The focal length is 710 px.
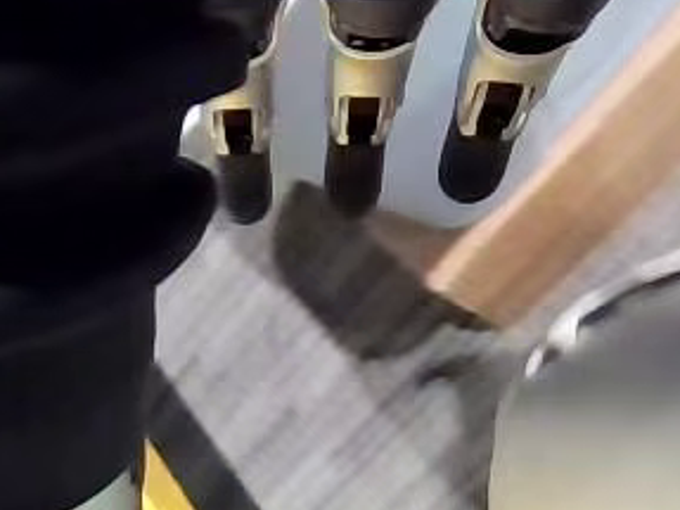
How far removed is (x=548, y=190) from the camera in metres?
0.462

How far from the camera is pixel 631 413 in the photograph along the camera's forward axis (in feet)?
0.336

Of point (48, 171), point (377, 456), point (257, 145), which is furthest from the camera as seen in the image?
point (377, 456)

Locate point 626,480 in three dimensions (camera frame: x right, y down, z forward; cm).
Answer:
(3.7, 2.9, 9.5)

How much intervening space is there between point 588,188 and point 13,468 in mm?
493

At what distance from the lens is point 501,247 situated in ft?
1.557

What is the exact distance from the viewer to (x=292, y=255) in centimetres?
73.8

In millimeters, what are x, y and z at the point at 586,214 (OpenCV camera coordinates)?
(169, -26, 541)

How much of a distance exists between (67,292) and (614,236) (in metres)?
0.618

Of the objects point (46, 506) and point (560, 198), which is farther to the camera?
point (560, 198)

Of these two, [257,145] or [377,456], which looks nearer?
[257,145]

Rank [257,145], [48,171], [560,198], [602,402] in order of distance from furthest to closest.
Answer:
[560,198] > [257,145] > [602,402] > [48,171]

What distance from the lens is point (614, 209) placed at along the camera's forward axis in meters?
0.576

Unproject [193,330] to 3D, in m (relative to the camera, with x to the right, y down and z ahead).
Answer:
(-0.158, 0.080, 0.767)

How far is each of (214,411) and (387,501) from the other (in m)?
0.206

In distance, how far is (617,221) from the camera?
1.993ft

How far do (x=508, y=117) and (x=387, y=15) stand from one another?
0.034 m

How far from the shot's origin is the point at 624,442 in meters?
0.099

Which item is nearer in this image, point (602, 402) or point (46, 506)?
point (46, 506)

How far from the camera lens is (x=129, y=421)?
6.3 cm

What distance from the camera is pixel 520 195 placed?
17.07 inches
